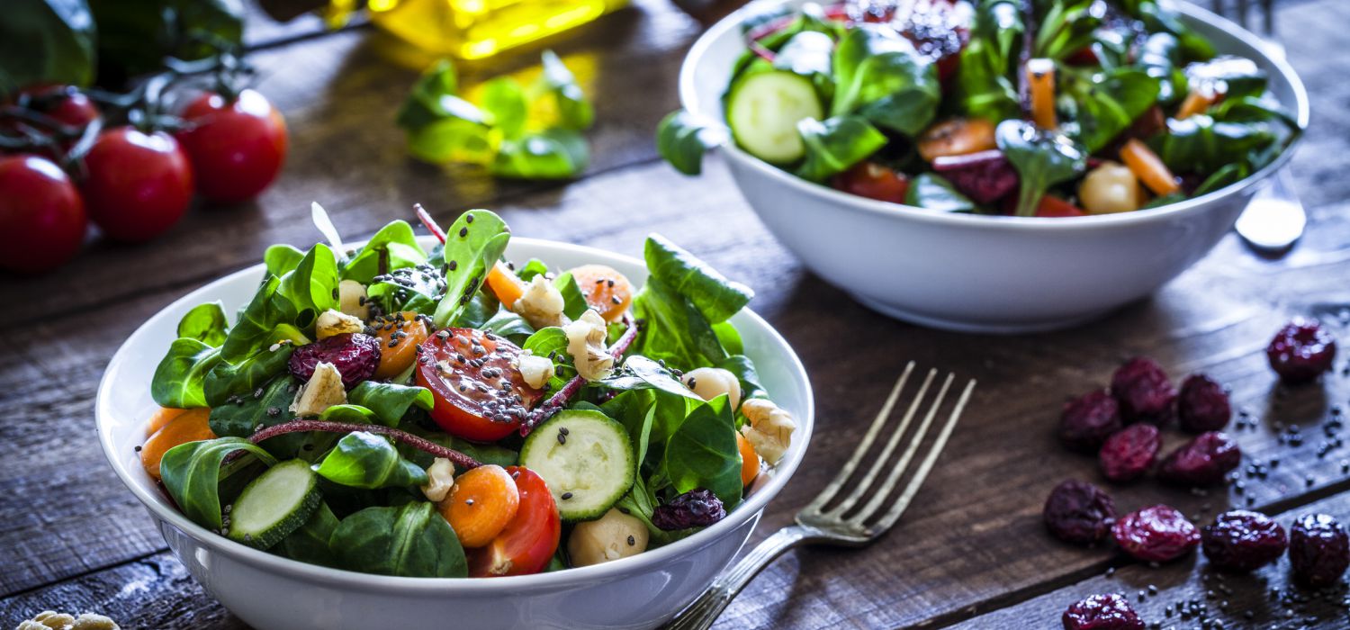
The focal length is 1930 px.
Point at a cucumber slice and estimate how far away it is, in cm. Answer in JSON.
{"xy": [580, 462], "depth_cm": 47.5}
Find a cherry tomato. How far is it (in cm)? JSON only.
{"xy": [474, 383], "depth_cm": 47.9}
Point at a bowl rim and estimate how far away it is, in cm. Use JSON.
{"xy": [445, 581], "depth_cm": 44.3}
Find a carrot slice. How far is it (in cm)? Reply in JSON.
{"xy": [481, 505], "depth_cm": 45.7}
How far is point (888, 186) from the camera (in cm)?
63.8
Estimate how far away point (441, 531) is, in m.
0.455
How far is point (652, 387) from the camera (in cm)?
47.9
